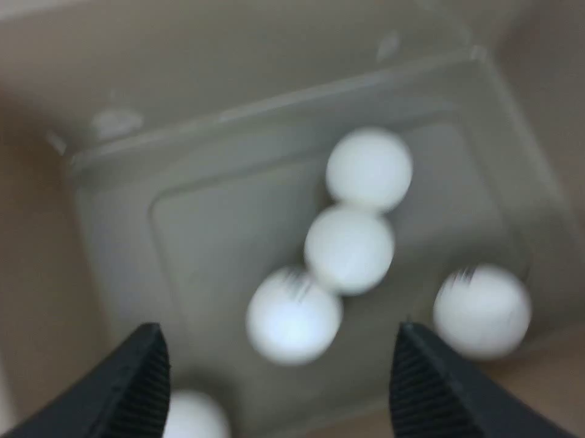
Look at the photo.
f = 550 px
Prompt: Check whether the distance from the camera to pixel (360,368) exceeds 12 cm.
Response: yes

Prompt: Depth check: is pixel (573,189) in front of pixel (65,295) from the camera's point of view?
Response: no

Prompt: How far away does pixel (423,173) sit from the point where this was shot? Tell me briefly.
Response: Approximately 29.7 cm.

